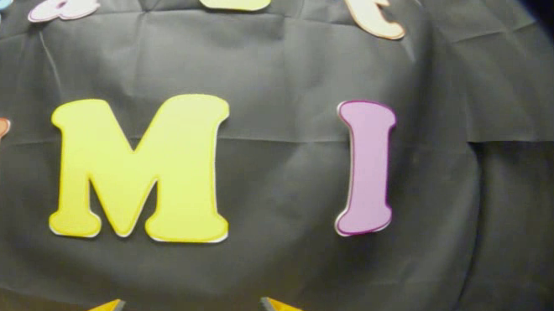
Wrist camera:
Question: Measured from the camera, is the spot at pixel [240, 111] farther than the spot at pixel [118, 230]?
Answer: Yes

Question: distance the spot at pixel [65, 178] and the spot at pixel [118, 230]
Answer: 0.162 metres

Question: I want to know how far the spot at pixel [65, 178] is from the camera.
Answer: 0.389 metres

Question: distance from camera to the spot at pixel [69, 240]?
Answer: 0.371 metres

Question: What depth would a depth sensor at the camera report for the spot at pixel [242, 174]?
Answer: 0.493 metres

